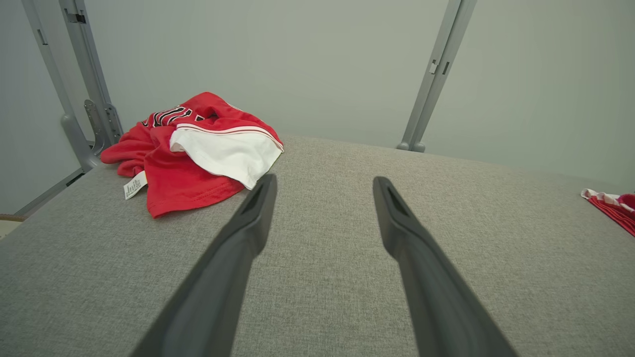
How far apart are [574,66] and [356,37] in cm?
56.9

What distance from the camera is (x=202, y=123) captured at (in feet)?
1.032

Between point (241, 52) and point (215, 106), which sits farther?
point (241, 52)

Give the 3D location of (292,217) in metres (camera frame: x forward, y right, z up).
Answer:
(0.251, -0.024, -0.048)

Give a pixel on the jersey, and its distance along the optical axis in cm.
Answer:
(225,150), 28.5 cm

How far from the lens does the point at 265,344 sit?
160 millimetres

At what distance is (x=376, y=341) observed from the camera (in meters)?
0.169

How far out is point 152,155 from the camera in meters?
0.263

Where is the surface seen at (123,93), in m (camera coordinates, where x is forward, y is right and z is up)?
(0.637, -0.521, 0.212)

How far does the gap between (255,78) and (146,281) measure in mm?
523

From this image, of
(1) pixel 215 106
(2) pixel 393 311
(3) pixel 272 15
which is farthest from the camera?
(3) pixel 272 15

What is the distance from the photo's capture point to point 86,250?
0.643ft

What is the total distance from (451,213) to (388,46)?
45.5 cm

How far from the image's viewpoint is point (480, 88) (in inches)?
24.84

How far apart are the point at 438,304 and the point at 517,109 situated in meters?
0.817

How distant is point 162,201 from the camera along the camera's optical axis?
0.232 m

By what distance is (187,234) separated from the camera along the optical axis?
0.220m
